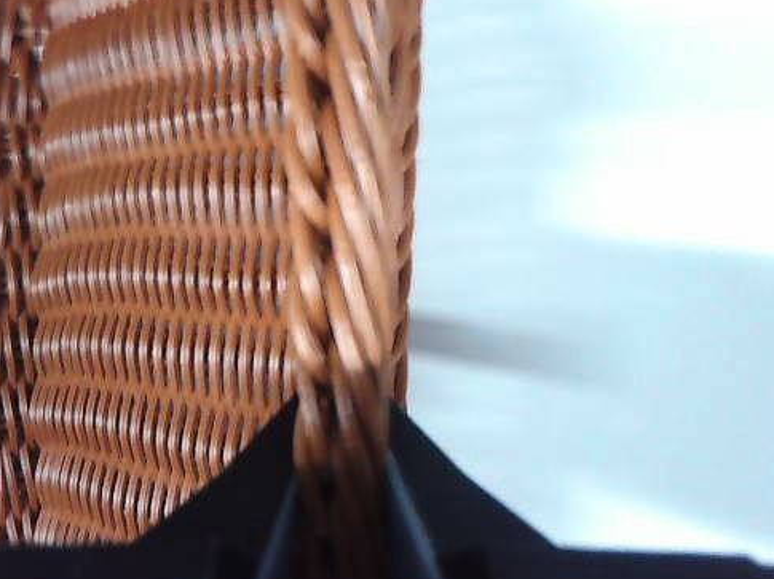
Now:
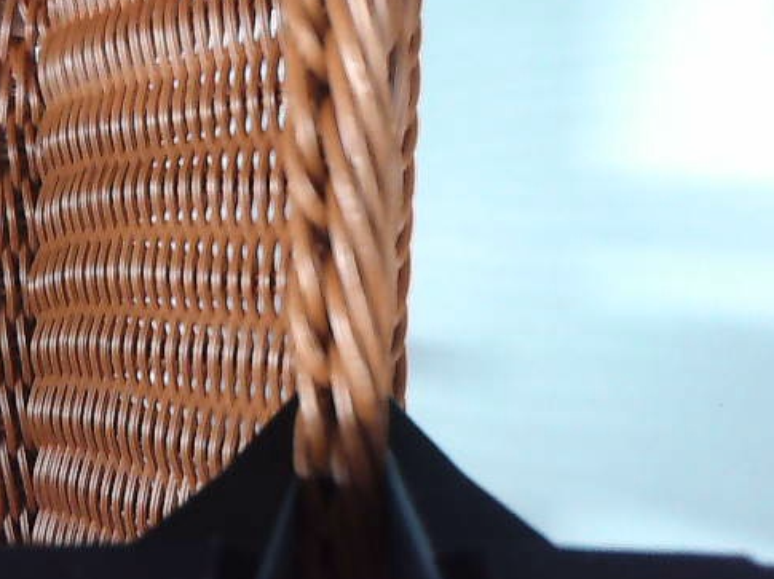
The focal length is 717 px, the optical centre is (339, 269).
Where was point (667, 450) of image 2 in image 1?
[662, 346]
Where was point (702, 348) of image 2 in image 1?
[709, 212]
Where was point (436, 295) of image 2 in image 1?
hidden
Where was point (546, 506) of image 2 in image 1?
[511, 420]
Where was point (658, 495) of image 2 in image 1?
[649, 402]
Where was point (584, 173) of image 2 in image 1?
out of view
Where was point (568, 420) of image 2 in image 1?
[537, 314]
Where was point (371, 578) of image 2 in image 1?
on the gripper
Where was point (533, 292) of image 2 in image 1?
[492, 155]
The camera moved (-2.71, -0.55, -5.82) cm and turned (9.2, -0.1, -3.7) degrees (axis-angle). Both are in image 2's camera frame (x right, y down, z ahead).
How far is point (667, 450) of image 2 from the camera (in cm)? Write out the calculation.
In image 1: (662, 346)
Lens distortion: small
With the camera's turn undone = (662, 346) rotated by (-9.2, 0.1, 3.7) degrees = (665, 487)
Disparity in y = 487 - 450 = 37 px
Pixels from centre = 487 - 269 = 218 px
Depth = (focal length * move down - pixels from centre * move ahead) / disparity = (717 * (-0.55) - 218 * (-5.82)) / 37 = (-394.35 - (-1268.76)) / 37 = 874.41 / 37 = 23.6 cm
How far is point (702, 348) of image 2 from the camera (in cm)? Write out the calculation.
In image 1: (709, 212)
Lens distortion: small
With the camera's turn undone = (709, 212) rotated by (-9.2, 0.1, 3.7) degrees = (711, 351)
Disparity in x = 711 - 702 = 9 px, too small to triangulate
Depth by eye ~ 24.3 cm
